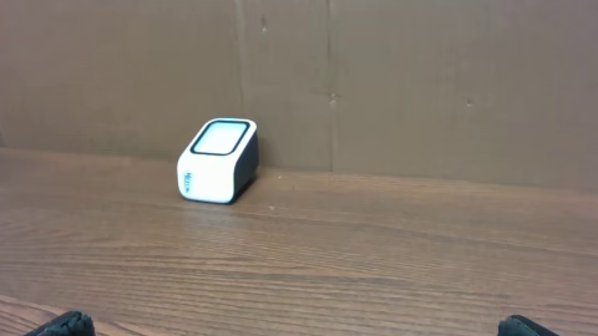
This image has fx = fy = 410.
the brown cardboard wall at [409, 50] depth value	21.7 inches
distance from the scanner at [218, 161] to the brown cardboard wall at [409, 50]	11.8 inches
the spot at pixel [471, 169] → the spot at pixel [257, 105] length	13.5 inches
